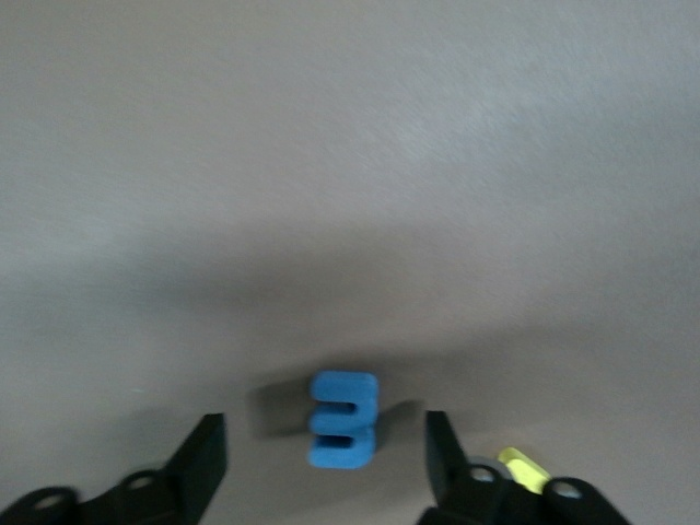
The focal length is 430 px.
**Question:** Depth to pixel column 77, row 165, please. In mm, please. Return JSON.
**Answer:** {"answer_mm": 150}

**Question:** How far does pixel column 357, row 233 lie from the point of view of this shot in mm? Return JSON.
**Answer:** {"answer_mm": 154}

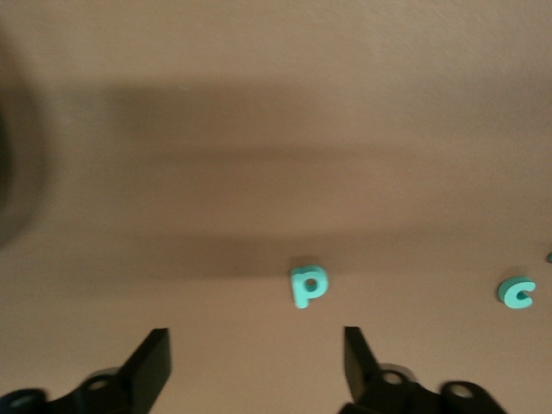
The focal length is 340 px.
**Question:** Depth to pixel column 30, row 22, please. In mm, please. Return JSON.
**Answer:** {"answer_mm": 177}

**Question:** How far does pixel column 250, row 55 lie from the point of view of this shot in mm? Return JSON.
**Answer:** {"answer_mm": 184}

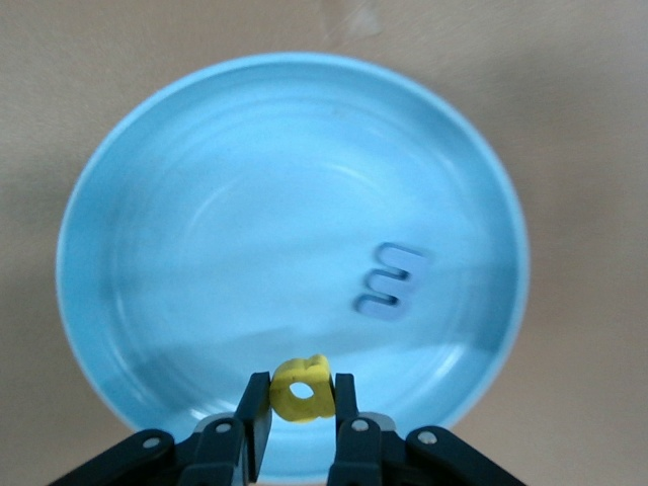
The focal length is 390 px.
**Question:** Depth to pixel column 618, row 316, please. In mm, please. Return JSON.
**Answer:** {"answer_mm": 211}

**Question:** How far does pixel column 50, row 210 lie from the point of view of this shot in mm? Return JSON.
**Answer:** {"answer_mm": 170}

